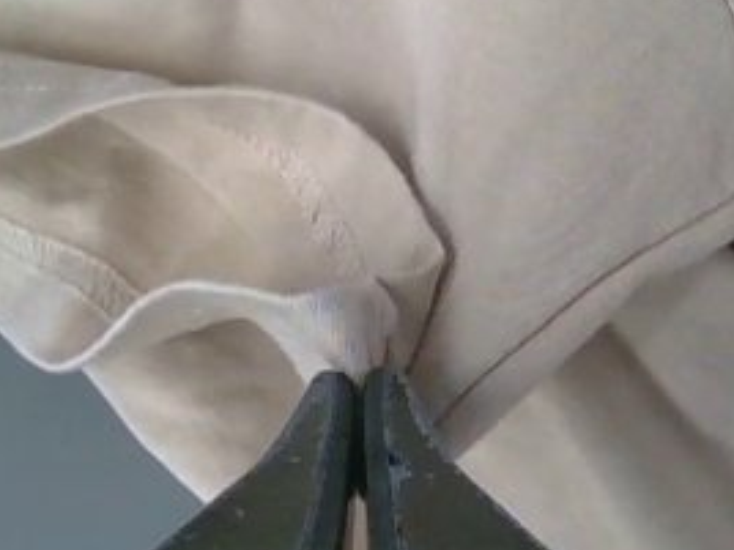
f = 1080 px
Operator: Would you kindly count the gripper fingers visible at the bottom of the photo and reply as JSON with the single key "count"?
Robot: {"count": 2}
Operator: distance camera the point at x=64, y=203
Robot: Roughly 20.2 cm
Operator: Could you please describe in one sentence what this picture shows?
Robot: A gripper with two dark fingers is pinching a fold of beige fabric with stitched hems, which lies over a grey surface.
